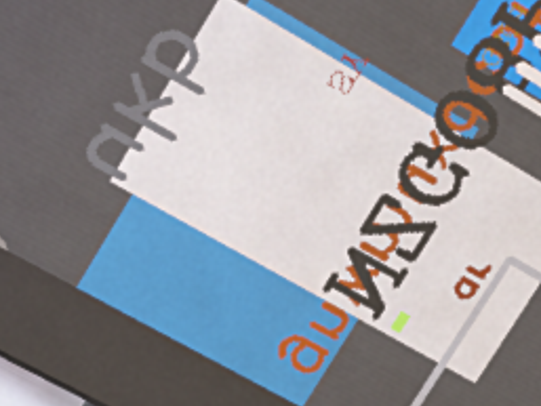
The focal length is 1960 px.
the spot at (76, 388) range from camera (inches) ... 9.1
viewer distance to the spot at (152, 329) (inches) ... 9.1
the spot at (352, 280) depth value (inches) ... 9.3
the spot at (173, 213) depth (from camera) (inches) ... 9.0
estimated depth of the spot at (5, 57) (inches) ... 8.6
